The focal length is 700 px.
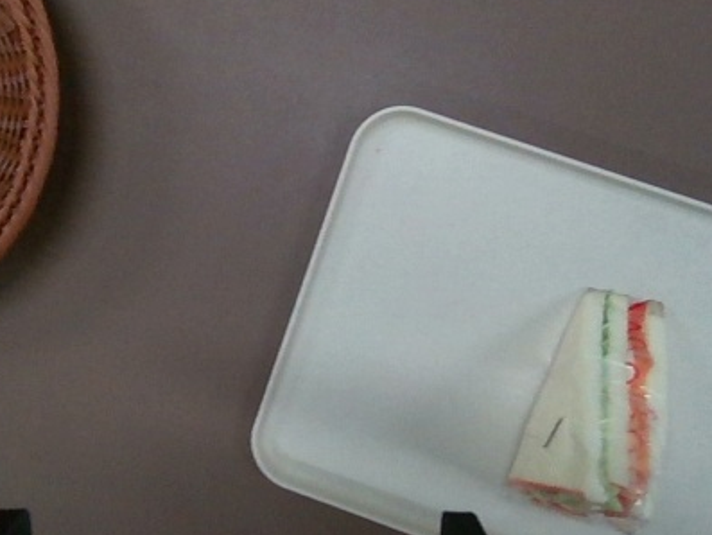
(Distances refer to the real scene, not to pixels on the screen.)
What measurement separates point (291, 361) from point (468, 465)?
0.451 feet

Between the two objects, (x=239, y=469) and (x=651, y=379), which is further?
(x=239, y=469)

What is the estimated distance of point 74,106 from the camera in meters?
0.465

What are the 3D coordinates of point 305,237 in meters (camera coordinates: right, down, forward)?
(-0.034, -0.020, 0.465)

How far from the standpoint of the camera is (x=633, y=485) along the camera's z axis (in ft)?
1.368

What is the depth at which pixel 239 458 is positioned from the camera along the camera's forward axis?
1.562ft

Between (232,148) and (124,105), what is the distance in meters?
0.080

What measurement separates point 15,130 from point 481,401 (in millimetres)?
360

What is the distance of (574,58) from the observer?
0.450 m

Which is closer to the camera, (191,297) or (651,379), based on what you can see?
(651,379)

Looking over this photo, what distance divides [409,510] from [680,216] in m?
0.257

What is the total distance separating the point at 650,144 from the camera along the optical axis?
451 mm

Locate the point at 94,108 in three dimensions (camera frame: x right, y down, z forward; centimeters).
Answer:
(-17.9, -10.8, 46.4)

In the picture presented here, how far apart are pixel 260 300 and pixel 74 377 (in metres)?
0.147

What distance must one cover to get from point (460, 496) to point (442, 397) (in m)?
0.069

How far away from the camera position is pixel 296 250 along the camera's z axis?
0.465 metres

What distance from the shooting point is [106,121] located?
0.465 meters

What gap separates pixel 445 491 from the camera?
0.469 metres

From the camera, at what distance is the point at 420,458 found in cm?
46.9

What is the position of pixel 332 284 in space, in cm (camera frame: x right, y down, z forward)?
(-1.6, 1.2, 46.4)
